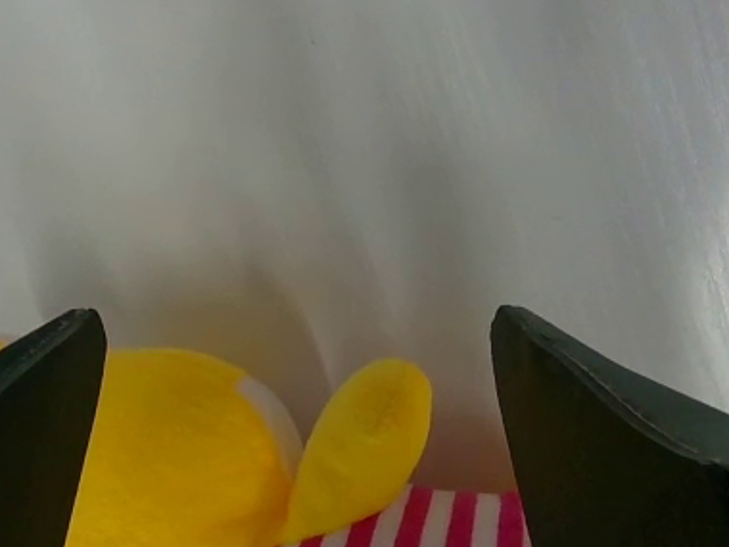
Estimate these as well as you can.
[INFO] pixel (204, 348) depth: 24.6 cm
[INFO] est. distance pixel (198, 413) to pixel (670, 375): 12.0 cm
[INFO] pixel (632, 467) distance from viewpoint: 9.1 cm
[INFO] nearer of pixel (580, 125) and pixel (244, 156): Pixel (580, 125)
[INFO] pixel (474, 177) camera distance: 20.2 cm
[INFO] spatial distance pixel (244, 156) to pixel (580, 125): 9.5 cm
